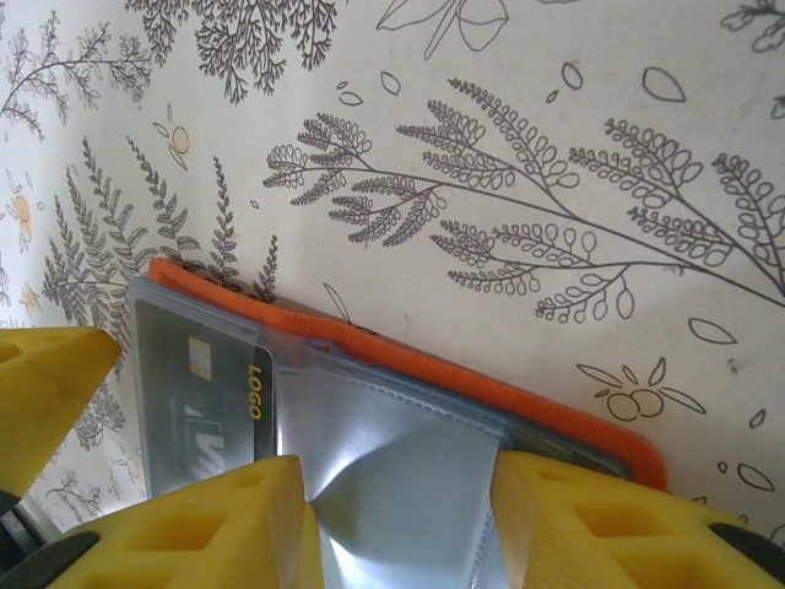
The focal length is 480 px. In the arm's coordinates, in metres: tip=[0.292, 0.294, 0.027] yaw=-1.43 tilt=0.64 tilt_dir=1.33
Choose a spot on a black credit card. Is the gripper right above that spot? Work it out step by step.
Black credit card: pixel (205, 392)
Spot straight below the gripper: (420, 460)
Gap right in the picture: about -0.070 m
Gap up in the picture: about 0.000 m
Picture right, in the arm's axes = (cos(yaw), sin(yaw)) = (cos(-1.43), sin(-1.43)) = (0.140, -0.990)
Picture up, in the arm's axes = (-sin(yaw), cos(yaw)) = (0.990, 0.140)
Move = gap right * picture right + gap up * picture up = -0.070 * (0.140, -0.990) + 0.000 * (0.990, 0.140) = (-0.010, 0.069) m
Target = tip + move = (0.292, 0.294) + (-0.010, 0.069) = (0.282, 0.363) m
Length of the move = sqrt((-0.010)^2 + 0.069^2) = 0.070 m
Lined up (within 0.02 m)? 0.070 >= 0.02, so no
